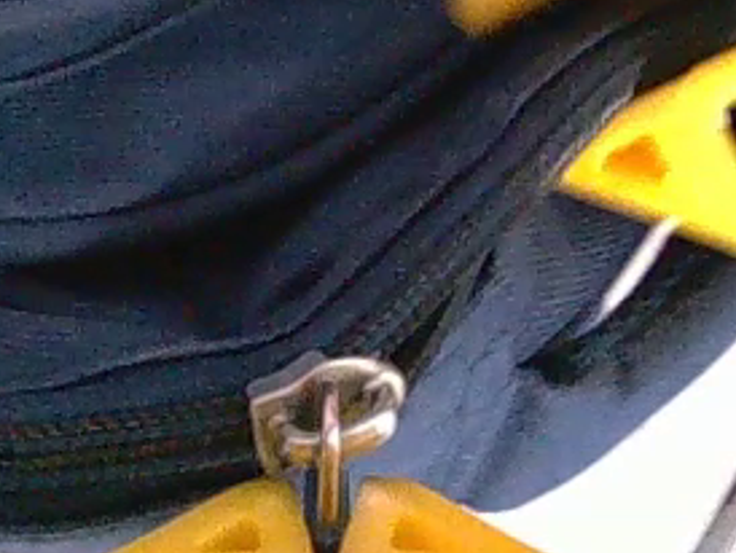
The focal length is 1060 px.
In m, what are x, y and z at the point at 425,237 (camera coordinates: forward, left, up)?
(0.108, -0.006, 0.004)

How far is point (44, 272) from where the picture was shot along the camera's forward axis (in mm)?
128

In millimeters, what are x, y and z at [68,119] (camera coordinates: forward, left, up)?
(127, 37, 19)

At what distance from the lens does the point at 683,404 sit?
238 millimetres

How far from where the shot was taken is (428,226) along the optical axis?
0.109m

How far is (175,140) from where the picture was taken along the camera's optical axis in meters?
0.132

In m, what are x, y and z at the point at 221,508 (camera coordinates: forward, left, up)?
(0.087, 0.012, -0.018)

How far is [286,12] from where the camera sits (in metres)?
0.138

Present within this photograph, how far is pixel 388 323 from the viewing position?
103mm

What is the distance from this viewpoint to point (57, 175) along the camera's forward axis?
0.413ft

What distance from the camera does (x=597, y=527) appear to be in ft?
0.719

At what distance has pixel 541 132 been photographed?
0.359 ft
